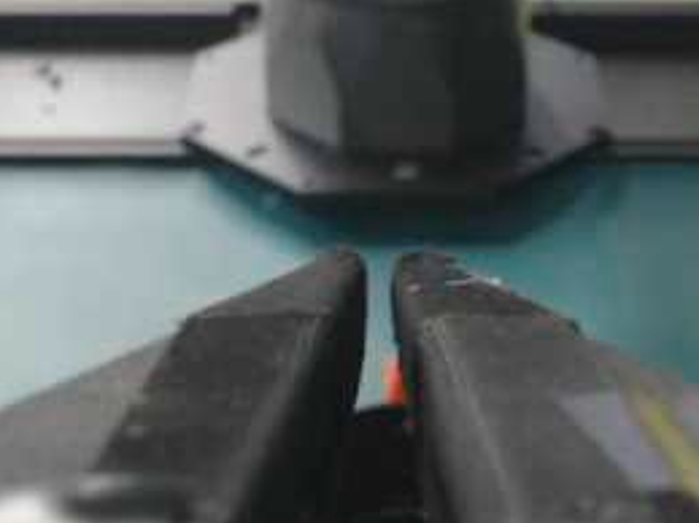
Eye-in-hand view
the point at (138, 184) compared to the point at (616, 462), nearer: point at (616, 462)
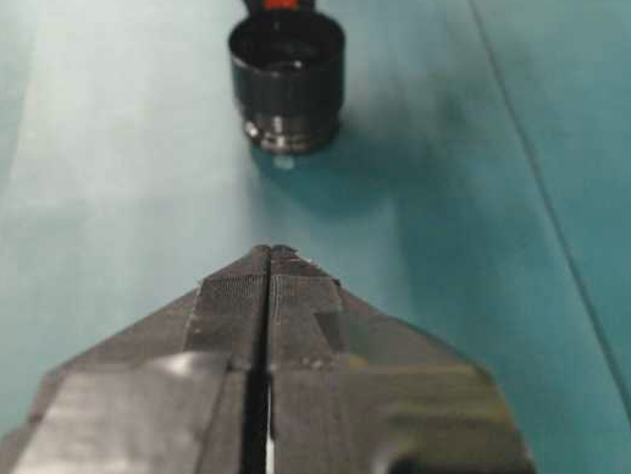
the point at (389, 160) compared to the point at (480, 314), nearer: point at (480, 314)
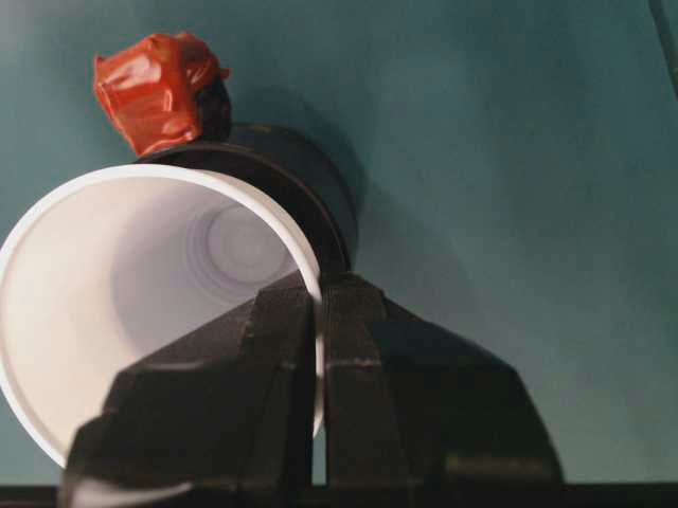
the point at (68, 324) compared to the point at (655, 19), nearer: point at (68, 324)
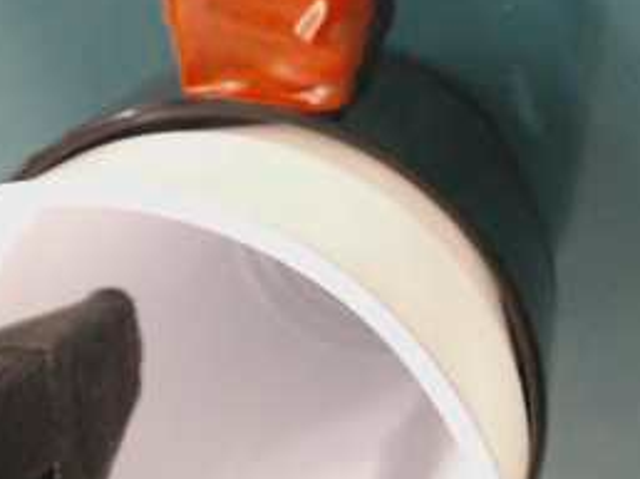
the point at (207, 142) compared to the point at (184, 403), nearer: point at (207, 142)
